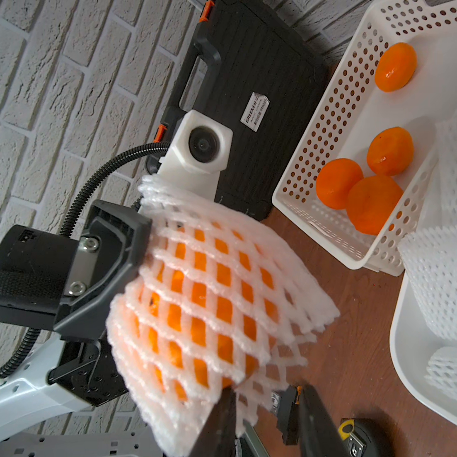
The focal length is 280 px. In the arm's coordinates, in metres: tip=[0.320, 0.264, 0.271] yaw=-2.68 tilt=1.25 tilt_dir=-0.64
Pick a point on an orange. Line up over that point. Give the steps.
Orange: pixel (375, 195)
Spot straight below the gripper: (270, 403)
Error right in the image: about -0.047 m (as if seen from straight overhead; perspective puts the point's pixel right of the landing spot)
Error up in the image: about 0.215 m
Image right, in the arm's axes = (cos(yaw), sin(yaw)) = (cos(-2.68), sin(-2.68)) = (-0.895, -0.445)
Image up, in the arm's axes = (-sin(yaw), cos(yaw)) = (0.445, -0.895)
Move = error right * image right + error up * image up = -0.047 * (-0.895, -0.445) + 0.215 * (0.445, -0.895) = (0.138, -0.172) m
Goal = tip + move = (0.320, 0.264) + (0.138, -0.172) = (0.458, 0.092) m
Length of the move = sqrt(0.138^2 + (-0.172)^2) = 0.221 m
Lined up before moving (within 0.02 m)? 0.221 >= 0.02, so no
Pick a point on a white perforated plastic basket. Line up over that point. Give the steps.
White perforated plastic basket: pixel (452, 87)
Spot straight below the gripper: (270, 403)
Error right in the image: about 0.057 m
Error up in the image: about 0.342 m
Image right, in the arm's axes = (cos(yaw), sin(yaw)) = (cos(-2.68), sin(-2.68)) = (-0.895, -0.445)
Image up, in the arm's axes = (-sin(yaw), cos(yaw)) = (0.445, -0.895)
Move = error right * image right + error up * image up = 0.057 * (-0.895, -0.445) + 0.342 * (0.445, -0.895) = (0.101, -0.331) m
Goal = tip + move = (0.320, 0.264) + (0.101, -0.331) = (0.421, -0.067) m
Length of the move = sqrt(0.101^2 + (-0.331)^2) = 0.346 m
Lined up before moving (within 0.02 m)? 0.346 >= 0.02, so no
